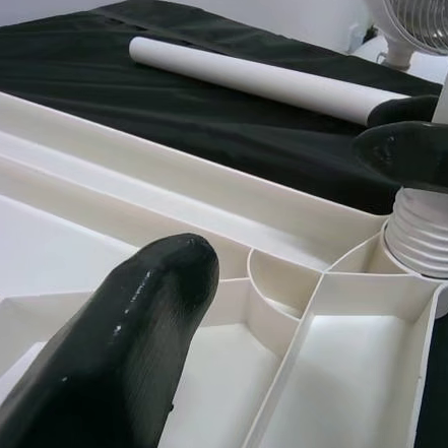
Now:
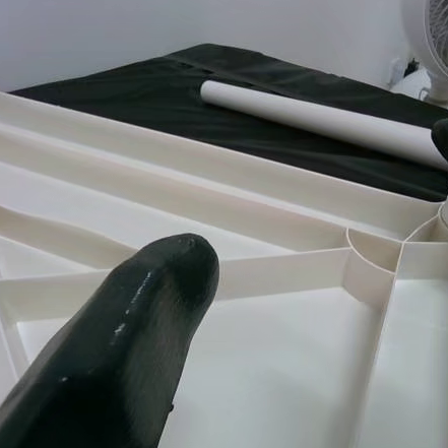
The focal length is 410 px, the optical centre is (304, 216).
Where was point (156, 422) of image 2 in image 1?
on the gripper
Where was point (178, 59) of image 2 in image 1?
[106, 14]
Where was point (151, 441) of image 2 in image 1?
on the gripper
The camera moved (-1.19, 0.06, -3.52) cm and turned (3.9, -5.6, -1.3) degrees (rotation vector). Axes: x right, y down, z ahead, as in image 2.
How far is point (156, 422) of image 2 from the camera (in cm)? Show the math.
In image 1: it moves with the camera, so can't triangulate
Depth ≈ 7.1 cm
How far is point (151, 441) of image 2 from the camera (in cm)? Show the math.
In image 1: it moves with the camera, so can't triangulate
Depth ≈ 7.0 cm
